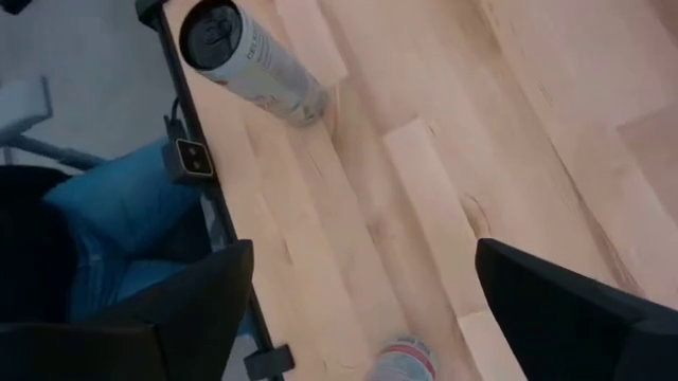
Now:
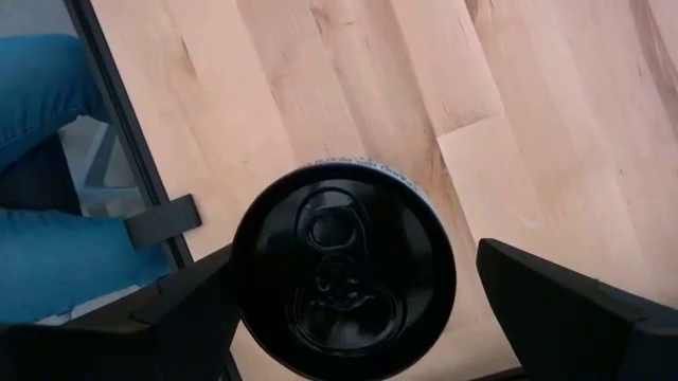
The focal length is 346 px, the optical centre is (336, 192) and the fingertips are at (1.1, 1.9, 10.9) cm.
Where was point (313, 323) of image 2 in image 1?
out of view
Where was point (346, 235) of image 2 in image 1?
out of view
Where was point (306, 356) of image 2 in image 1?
out of view
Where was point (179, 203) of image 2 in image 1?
[280, 351]
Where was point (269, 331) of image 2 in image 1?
out of view
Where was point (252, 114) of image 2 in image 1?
[330, 295]
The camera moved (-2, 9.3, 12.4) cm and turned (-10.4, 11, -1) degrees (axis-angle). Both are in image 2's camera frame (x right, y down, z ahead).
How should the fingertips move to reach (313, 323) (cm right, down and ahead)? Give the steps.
In image 1: out of view, so can't triangulate
Depth ≈ 9.3 cm
Right of the camera = (x - centre x) · depth / focal length = (313 - 336) · 9.3 / 346 = -0.6 cm
Down from the camera = (y - centre y) · depth / focal length = (323 - 192) · 9.3 / 346 = 3.5 cm
From the fingertips = (right, down, depth) - fingertips = (-0.6, 3.5, 9.3) - (1.1, 1.9, 10.9) = (-1.7, 1.6, -1.6) cm
Would closing now pinch that exact spot? yes
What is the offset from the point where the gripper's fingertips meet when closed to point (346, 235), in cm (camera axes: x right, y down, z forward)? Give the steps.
In image 1: out of view, so can't triangulate
Depth ≈ 9.1 cm
Right of the camera = (x - centre x) · depth / focal length = (346 - 336) · 9.1 / 346 = 0.3 cm
Down from the camera = (y - centre y) · depth / focal length = (235 - 192) · 9.1 / 346 = 1.1 cm
From the fingertips = (right, down, depth) - fingertips = (0.3, 1.1, 9.1) - (1.1, 1.9, 10.9) = (-0.8, -0.8, -1.8) cm
Would closing now pinch that exact spot? maybe
